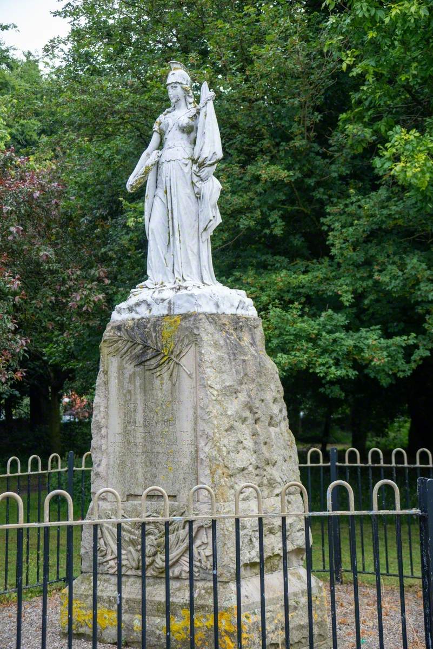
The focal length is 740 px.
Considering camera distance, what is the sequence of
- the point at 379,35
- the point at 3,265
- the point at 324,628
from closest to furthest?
the point at 324,628, the point at 379,35, the point at 3,265

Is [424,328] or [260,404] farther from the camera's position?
[424,328]

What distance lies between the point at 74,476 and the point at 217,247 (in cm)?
565

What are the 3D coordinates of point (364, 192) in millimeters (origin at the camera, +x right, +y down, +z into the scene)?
(2469, -2211, 12383)

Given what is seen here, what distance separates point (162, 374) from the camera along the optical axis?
5.76 m

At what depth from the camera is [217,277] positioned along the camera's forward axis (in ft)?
40.1

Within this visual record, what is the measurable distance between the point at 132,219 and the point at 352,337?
376cm

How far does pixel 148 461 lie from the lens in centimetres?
574

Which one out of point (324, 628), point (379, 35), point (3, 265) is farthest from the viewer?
point (3, 265)

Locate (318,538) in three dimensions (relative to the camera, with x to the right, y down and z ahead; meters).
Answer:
(1.68, 3.55, 12.27)

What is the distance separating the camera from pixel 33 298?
43.1 feet

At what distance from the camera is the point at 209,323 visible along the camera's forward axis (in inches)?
224

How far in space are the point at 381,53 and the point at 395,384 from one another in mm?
7818

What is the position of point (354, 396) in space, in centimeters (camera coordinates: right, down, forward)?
(304, 159, 1628)

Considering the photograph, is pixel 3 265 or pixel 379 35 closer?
pixel 379 35

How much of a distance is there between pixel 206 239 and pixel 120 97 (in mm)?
7180

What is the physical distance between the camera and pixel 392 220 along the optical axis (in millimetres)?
10945

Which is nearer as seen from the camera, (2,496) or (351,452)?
(2,496)

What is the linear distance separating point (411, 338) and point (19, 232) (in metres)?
6.26

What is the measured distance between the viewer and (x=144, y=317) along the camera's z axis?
235 inches

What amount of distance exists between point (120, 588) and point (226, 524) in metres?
1.78

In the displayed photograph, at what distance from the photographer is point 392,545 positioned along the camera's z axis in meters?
11.0

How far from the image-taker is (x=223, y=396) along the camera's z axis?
18.4ft
